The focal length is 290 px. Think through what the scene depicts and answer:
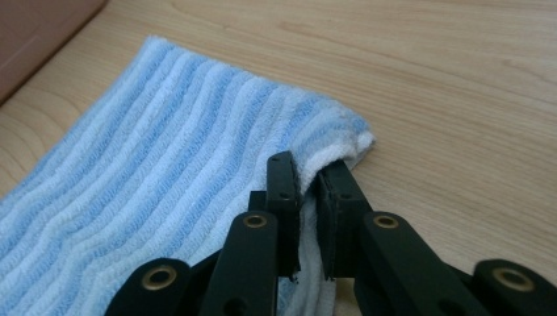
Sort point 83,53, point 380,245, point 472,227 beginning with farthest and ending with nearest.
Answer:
1. point 83,53
2. point 472,227
3. point 380,245

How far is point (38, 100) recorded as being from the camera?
0.590 feet

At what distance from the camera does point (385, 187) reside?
11.2cm

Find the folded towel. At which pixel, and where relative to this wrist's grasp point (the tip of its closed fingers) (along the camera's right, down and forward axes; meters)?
(163, 173), offset (-0.057, 0.000, 0.007)

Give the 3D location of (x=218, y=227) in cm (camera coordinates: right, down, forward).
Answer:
(-2.0, 2.4, 9.7)

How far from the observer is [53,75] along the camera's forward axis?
0.19m

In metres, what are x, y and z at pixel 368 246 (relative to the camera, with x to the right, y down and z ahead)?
(0.021, 0.020, 0.065)

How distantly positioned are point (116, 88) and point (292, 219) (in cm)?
14.5

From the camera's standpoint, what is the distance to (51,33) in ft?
0.63

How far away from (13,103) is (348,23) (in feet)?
0.71

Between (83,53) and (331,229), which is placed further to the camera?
(83,53)

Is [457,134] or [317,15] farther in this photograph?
[317,15]

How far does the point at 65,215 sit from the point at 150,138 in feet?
0.15

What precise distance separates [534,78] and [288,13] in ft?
0.42

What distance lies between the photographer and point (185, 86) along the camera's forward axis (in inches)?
6.00

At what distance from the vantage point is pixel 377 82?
13.7 cm

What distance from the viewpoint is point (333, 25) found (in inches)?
6.34

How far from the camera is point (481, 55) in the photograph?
13.3 centimetres
